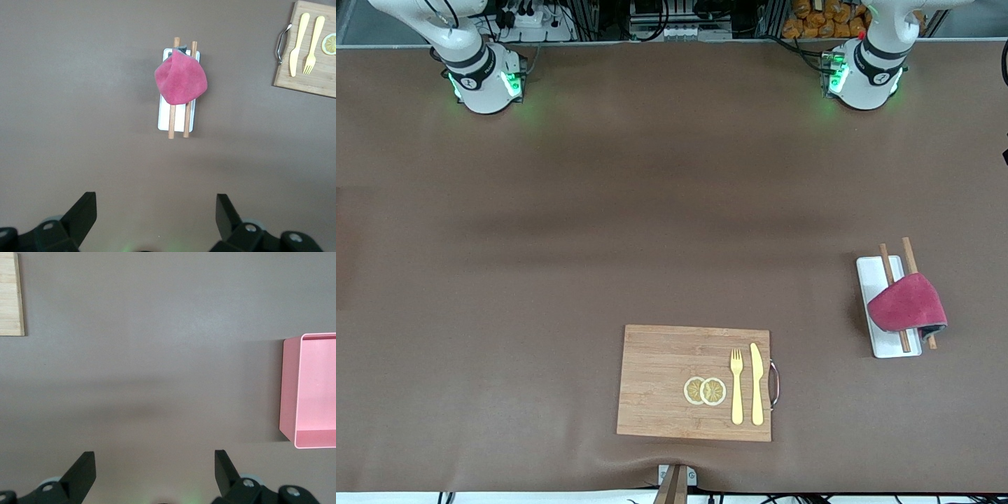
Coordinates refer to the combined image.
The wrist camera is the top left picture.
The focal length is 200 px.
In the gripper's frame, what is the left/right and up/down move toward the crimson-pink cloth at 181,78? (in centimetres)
right: 3.6 cm, up: 14.6 cm
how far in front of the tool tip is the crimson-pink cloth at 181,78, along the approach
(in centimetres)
30.3 cm
